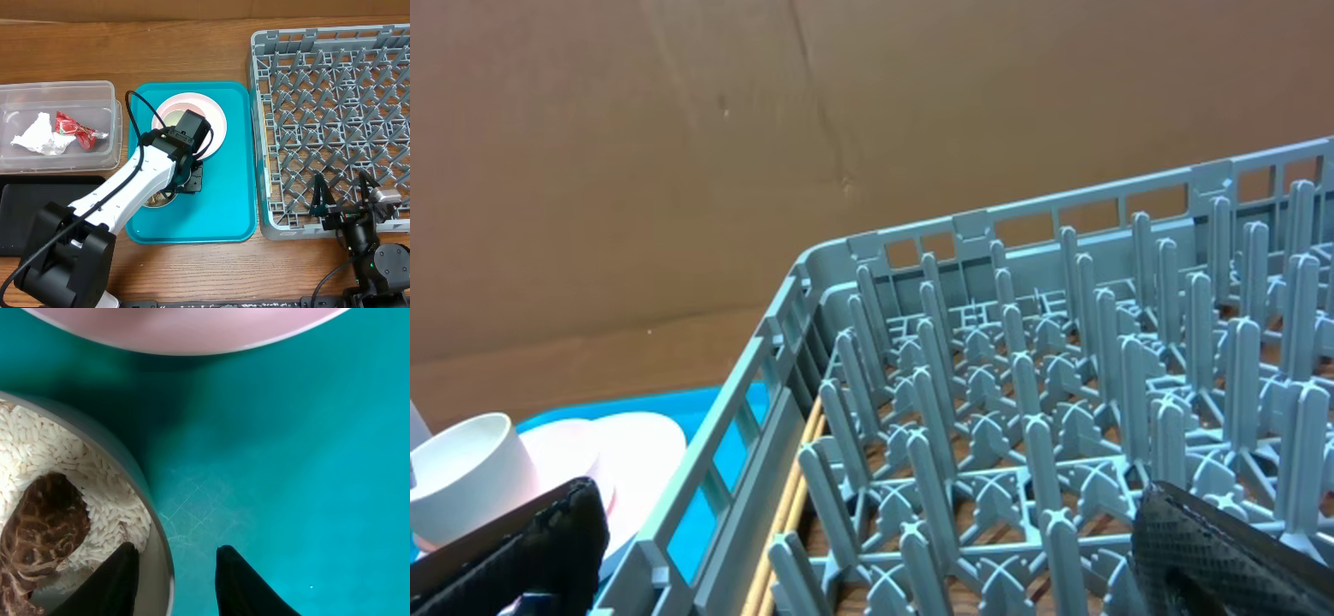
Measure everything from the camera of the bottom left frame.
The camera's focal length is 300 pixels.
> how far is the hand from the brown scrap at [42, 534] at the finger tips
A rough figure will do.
My estimate: 0.05 m.
